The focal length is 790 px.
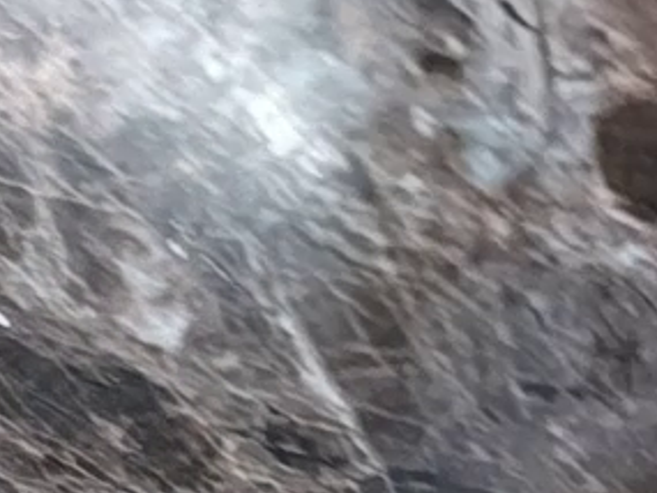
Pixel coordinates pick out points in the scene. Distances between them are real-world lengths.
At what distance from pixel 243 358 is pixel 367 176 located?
34mm

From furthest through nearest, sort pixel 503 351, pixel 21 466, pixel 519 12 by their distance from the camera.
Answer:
1. pixel 21 466
2. pixel 503 351
3. pixel 519 12

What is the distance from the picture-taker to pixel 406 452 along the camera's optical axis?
110 mm

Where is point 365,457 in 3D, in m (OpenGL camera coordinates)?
(0.005, -0.031, -0.112)

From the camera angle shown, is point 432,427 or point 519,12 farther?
point 432,427

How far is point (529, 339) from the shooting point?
95 millimetres

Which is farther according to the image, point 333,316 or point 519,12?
point 333,316

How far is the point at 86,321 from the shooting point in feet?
0.357

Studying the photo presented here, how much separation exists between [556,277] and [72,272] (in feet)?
0.208

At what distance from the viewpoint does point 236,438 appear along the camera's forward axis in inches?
4.55

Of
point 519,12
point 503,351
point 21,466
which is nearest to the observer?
point 519,12

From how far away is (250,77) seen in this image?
0.273 feet

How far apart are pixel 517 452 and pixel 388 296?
3.2cm

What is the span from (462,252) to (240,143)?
1.10 inches

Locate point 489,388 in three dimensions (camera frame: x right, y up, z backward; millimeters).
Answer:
(21, -19, -100)

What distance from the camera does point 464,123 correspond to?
0.081 metres

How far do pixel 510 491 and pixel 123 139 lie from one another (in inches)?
2.87

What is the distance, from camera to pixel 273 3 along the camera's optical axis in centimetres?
7.8

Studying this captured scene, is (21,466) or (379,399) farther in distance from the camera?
(21,466)

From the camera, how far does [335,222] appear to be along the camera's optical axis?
91mm

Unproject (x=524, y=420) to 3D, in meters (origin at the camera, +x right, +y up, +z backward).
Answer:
(0.026, -0.024, -0.102)

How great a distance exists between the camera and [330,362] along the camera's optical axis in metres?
0.103
